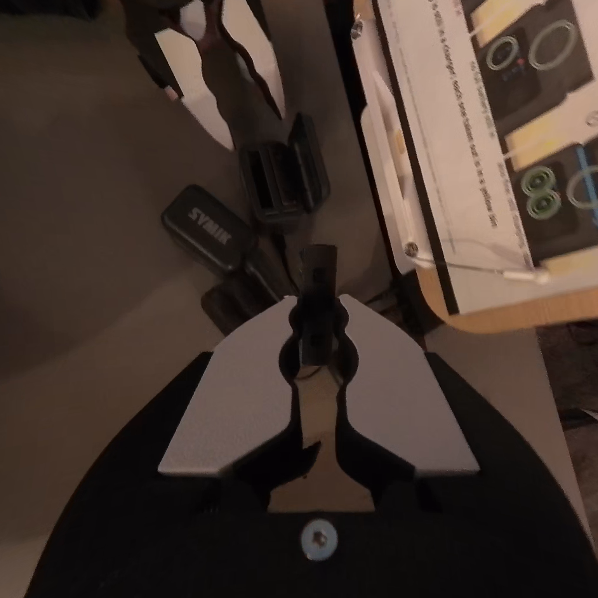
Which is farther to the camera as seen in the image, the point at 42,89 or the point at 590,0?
the point at 42,89

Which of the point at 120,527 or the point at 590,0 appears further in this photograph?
the point at 590,0

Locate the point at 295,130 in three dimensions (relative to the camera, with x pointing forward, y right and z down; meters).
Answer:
(0.299, -0.001, -0.152)

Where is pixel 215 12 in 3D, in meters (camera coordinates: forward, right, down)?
(0.288, -0.068, -0.239)

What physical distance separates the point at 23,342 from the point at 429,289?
1.181 ft

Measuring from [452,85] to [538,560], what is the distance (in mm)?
277

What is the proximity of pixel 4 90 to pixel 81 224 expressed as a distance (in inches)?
5.54

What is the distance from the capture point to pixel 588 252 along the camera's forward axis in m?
0.176

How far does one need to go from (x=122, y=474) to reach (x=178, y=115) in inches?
14.81

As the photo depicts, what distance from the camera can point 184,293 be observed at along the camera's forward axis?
0.322 m

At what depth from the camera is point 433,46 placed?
23.8cm

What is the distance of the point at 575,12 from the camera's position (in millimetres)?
175

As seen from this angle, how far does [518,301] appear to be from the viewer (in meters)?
0.206

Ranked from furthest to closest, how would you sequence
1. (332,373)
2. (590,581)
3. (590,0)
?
(332,373)
(590,0)
(590,581)

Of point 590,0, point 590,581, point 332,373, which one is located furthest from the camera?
point 332,373

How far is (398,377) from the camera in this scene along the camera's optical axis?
0.083 metres

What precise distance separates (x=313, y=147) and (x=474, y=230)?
0.141 metres

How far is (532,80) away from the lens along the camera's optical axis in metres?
0.193

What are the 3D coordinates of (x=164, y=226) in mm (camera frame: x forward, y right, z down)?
(274, -109, -58)

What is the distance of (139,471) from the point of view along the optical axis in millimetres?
63

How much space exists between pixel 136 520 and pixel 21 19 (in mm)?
479

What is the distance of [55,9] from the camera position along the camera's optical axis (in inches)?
13.17
